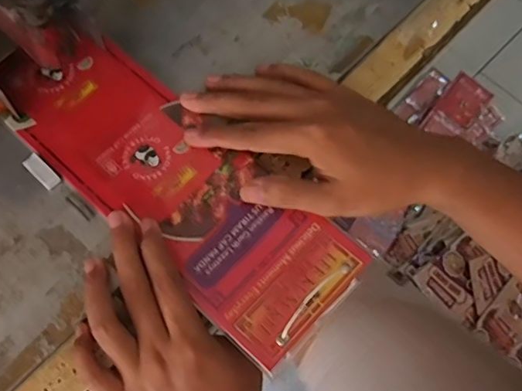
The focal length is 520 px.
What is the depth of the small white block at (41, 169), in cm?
37.4
